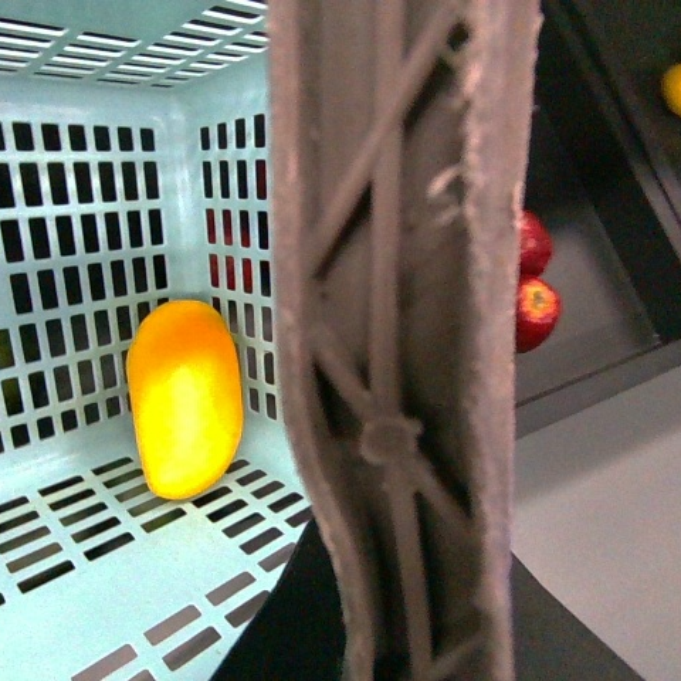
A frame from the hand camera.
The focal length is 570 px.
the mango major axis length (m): 0.105
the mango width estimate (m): 0.059
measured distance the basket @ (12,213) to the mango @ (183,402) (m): 0.126
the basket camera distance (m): 0.278
